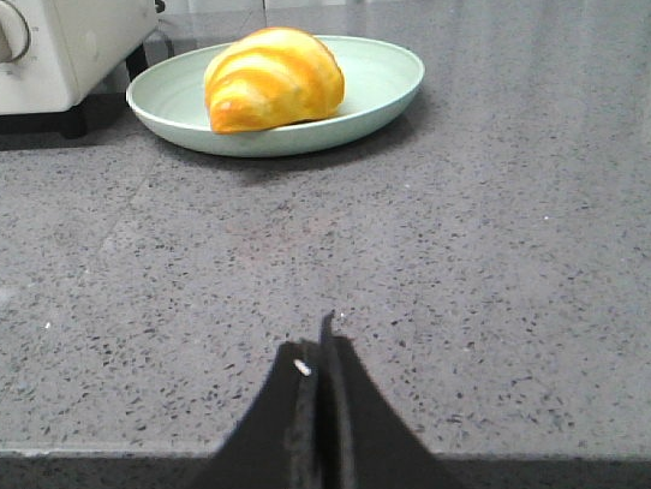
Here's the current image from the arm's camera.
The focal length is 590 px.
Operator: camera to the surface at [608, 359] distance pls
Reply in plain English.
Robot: In this image, the depth of the surface at [608, 359] is roughly 20.5 centimeters.
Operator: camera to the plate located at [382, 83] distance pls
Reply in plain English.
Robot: In this image, the depth of the plate located at [382, 83] is roughly 41.6 centimeters.
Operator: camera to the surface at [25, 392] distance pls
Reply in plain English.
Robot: In this image, the depth of the surface at [25, 392] is roughly 20.6 centimeters.
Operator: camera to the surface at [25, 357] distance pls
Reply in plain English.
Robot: In this image, the depth of the surface at [25, 357] is roughly 22.0 centimeters.
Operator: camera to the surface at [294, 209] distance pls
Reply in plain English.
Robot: In this image, the depth of the surface at [294, 209] is roughly 29.9 centimeters.
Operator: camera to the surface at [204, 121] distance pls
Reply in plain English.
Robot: In this image, the depth of the surface at [204, 121] is roughly 38.6 centimeters.
